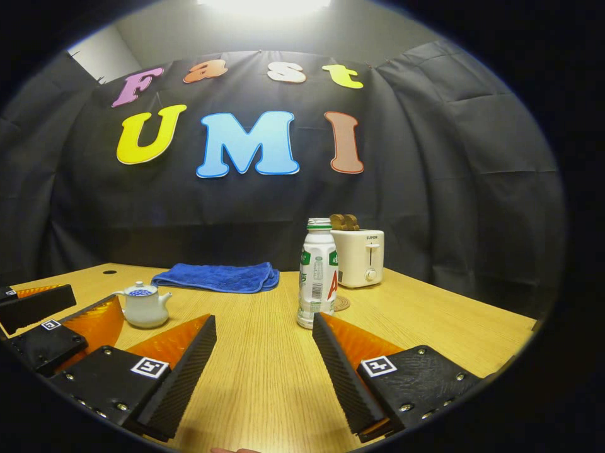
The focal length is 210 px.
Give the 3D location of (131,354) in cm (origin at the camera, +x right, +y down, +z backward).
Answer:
(-7.8, 7.2, -5.0)

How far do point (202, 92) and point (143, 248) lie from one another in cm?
75.4

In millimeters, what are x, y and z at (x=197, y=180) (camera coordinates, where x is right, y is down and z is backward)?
(-337, -177, -578)

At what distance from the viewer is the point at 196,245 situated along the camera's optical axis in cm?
59.0

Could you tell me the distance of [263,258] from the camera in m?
0.638

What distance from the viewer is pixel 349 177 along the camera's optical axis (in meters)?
0.706

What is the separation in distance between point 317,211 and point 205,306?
473 mm

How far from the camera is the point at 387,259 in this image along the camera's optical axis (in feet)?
2.388

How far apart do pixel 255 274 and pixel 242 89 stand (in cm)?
80.5

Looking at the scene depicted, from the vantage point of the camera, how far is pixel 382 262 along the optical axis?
0.497 meters

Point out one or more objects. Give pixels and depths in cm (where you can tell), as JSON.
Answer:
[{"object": "round coaster", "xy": [341, 304], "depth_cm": 39.0}, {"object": "teapot", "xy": [144, 305], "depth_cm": 20.7}, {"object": "white toaster", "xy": [358, 257], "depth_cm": 47.4}, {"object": "white water bottle", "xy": [317, 274]}]

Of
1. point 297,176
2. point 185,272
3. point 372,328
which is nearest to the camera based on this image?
point 372,328

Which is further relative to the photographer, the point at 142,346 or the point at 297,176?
the point at 297,176

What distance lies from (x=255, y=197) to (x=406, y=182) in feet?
2.024

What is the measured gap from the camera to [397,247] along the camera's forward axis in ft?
2.404

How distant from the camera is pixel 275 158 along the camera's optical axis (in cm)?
62.6

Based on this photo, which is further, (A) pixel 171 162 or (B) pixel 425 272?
(B) pixel 425 272

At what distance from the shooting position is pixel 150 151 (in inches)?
20.96
